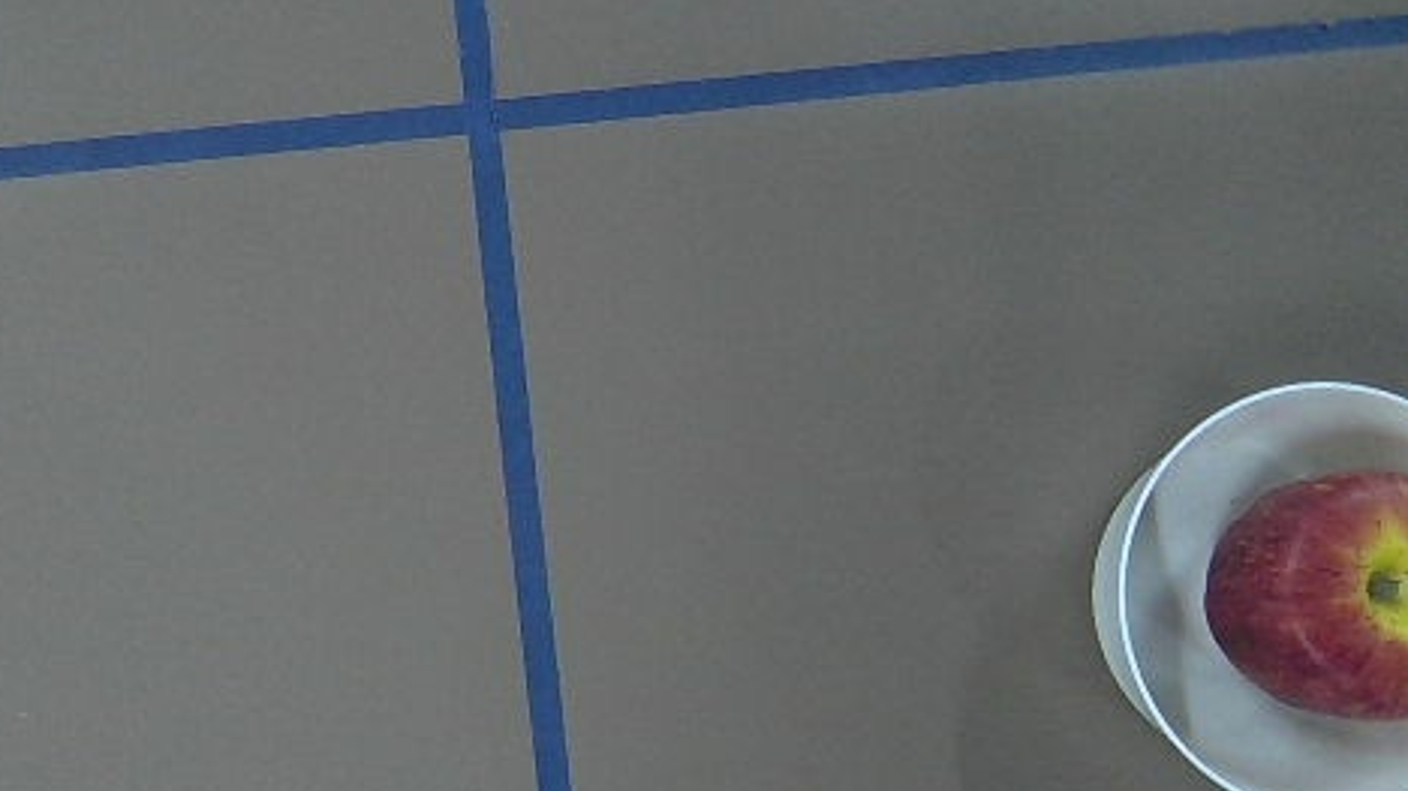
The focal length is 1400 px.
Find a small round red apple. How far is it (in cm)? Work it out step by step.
Position in the image: (1352, 584)
Edges: (1349, 473), (1349, 717)
Size in pixels = 717 - 473 = 244 px
True size ~ 6.6 cm
Distance = focal length * true size / size in pixels = 1400 * 6.6 / 244 = 37.9 cm
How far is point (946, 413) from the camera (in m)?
0.431
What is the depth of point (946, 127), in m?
0.436
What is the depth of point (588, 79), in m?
0.434
